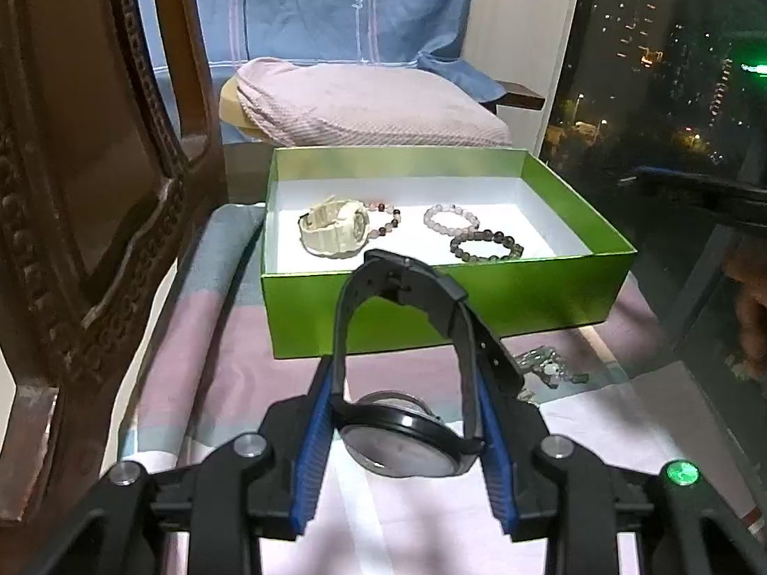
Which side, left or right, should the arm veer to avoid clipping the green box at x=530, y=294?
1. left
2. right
1.
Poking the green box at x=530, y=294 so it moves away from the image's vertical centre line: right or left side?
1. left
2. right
1.
